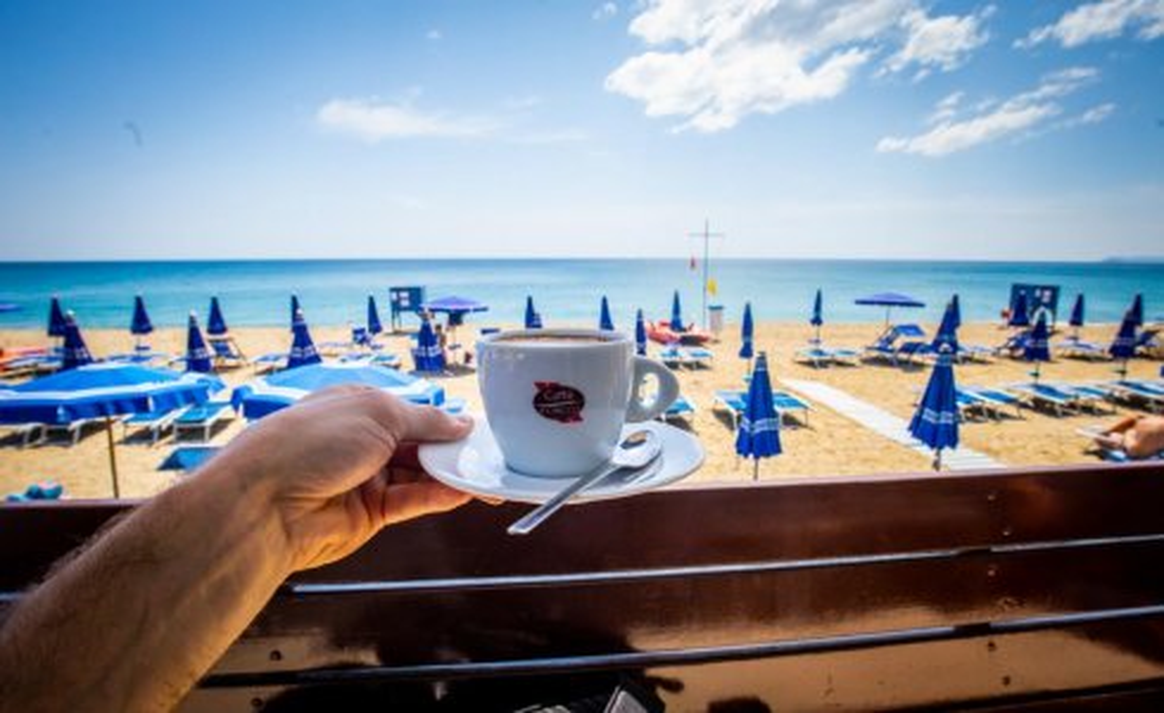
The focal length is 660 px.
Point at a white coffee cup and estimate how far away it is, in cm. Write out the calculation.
Position in the image: (566, 395)
Opposite edges: (485, 402), (678, 388)
Apparent size = sqrt((678 - 485)^2 + (402 - 388)^2) = 194 px
True size ≈ 10.5 cm
Distance = focal length * true size / apparent size = 660 * 10.5 / 194 = 35.7 cm
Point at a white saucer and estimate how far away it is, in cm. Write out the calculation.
Position in the image: (504, 483)
Opposite edges: (426, 469), (701, 462)
Apparent size = sqrt((701 - 426)^2 + (469 - 462)^2) = 275 px
True size ≈ 14.6 cm
Distance = focal length * true size / apparent size = 660 * 14.6 / 275 = 35.0 cm
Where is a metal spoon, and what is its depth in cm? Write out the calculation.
Position in the image: (621, 459)
Opposite edges: (509, 533), (656, 436)
Apparent size = sqrt((656 - 509)^2 + (533 - 436)^2) = 176 px
True size ≈ 9.8 cm
Distance = focal length * true size / apparent size = 660 * 9.8 / 176 = 36.8 cm
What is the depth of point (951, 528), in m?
0.436
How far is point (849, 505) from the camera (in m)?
0.426
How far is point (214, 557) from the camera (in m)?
0.294
